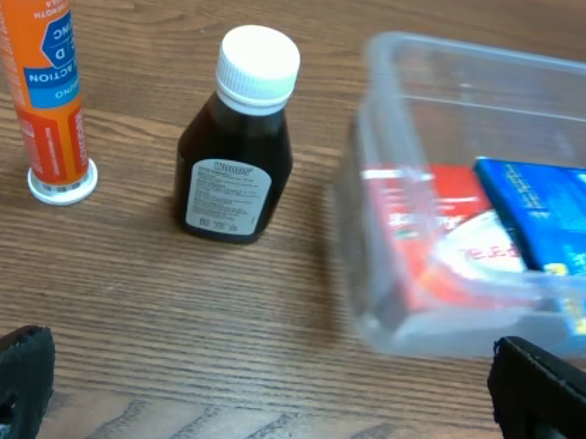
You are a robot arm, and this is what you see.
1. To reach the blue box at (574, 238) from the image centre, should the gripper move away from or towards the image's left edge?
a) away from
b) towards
a
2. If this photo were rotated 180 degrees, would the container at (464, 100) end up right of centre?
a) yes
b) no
b
